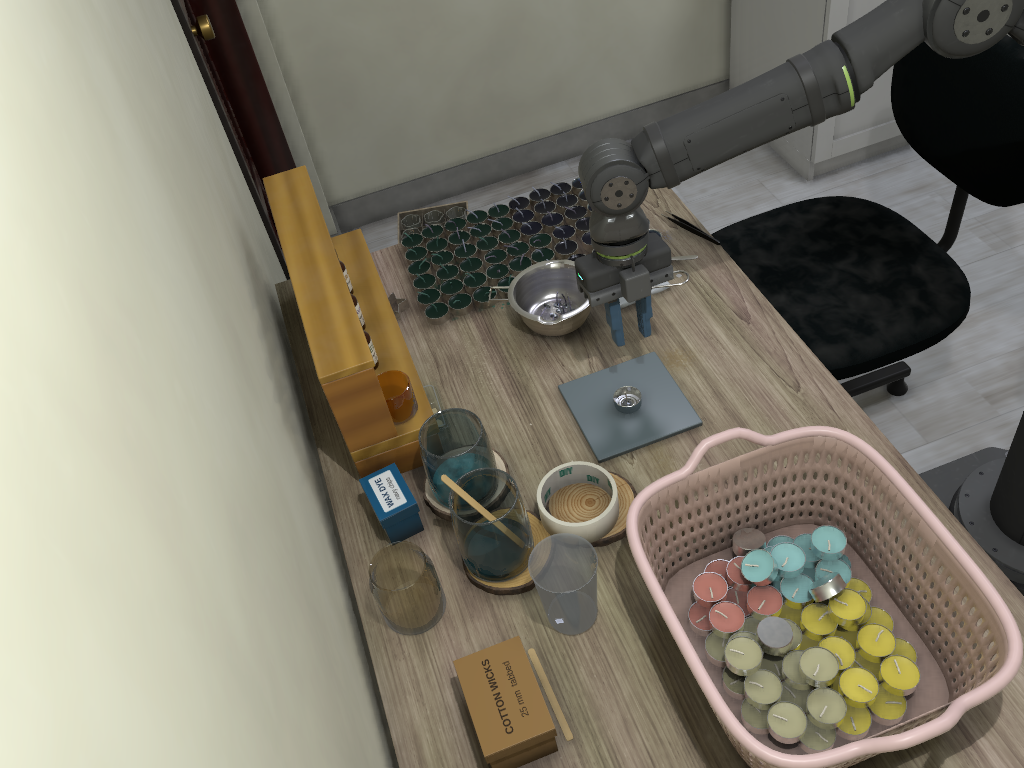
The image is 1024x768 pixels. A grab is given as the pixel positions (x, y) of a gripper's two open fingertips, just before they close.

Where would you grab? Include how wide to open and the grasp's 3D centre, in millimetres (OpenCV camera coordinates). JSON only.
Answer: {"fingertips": [[366, 517], [418, 492]], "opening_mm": 72, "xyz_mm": [-151, 153, 1183]}

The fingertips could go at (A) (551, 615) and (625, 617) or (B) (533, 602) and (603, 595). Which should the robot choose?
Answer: B

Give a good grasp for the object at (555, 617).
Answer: [[531, 609], [608, 588]]

